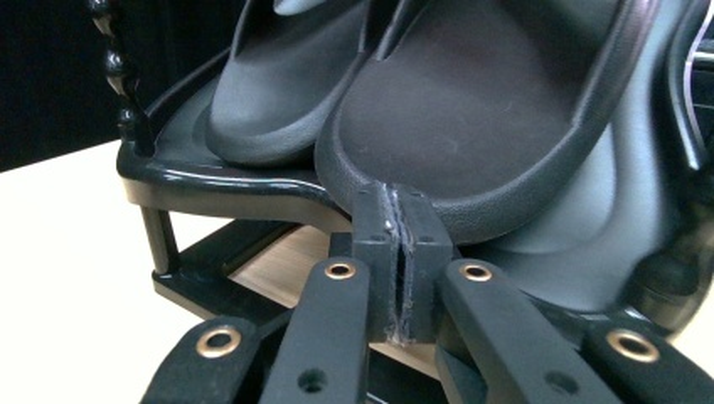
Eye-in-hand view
### Which is at a greater distance from the camera, the surface at [546, 384] or the surface at [167, 101]? Answer in a sentence.
The surface at [167, 101] is farther.

### Distance from the surface at [546, 384] to the surface at [546, 233]? Tell me briefly.
Around 4.3 inches, point to point.

### What's the camera depth reading for the surface at [59, 101]? Tell me briefly.
Maybe 39.7 inches.

